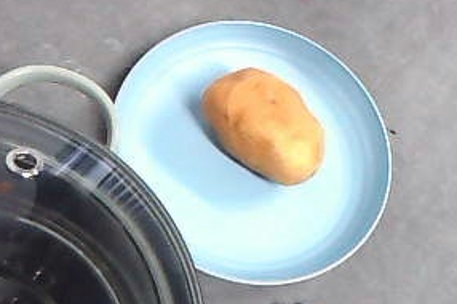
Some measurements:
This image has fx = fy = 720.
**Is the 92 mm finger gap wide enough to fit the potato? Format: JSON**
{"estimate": true}

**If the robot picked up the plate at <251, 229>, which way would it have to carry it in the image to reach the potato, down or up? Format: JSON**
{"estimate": "up"}

